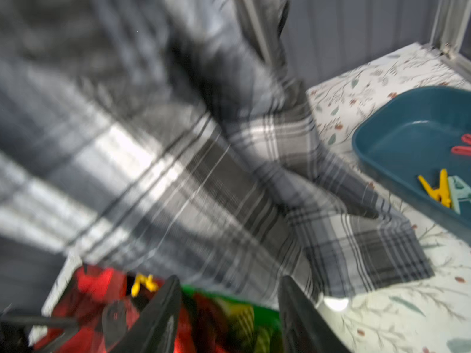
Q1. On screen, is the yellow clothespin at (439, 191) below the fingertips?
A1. no

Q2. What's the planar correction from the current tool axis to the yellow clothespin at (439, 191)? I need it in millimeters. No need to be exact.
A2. right: 291 / down: 58

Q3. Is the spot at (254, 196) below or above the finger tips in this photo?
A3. above

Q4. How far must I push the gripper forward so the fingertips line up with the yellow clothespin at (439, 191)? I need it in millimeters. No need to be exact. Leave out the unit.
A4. 181

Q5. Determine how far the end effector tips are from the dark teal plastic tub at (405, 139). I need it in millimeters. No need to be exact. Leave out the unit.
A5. 411

